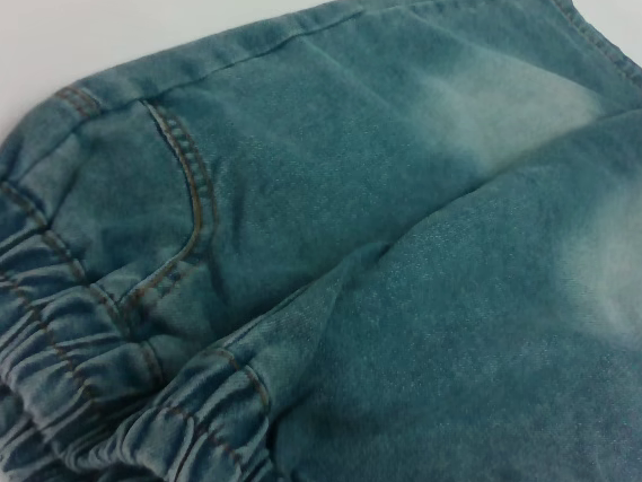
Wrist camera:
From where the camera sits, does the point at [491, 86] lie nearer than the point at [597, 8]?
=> Yep.
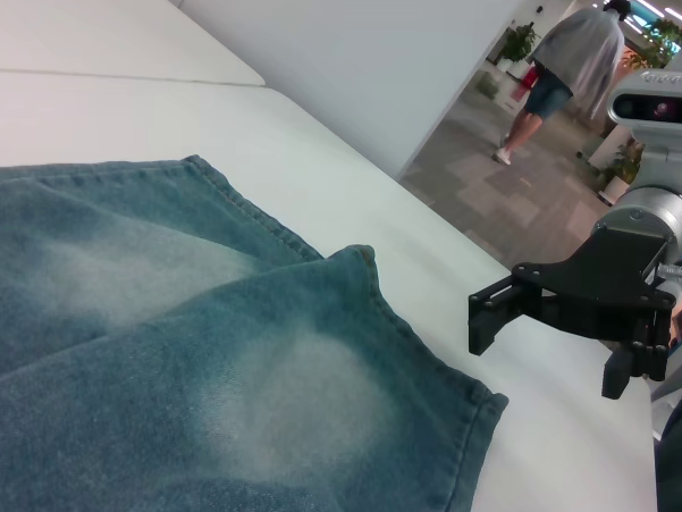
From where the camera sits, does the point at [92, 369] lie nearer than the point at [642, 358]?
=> Yep.
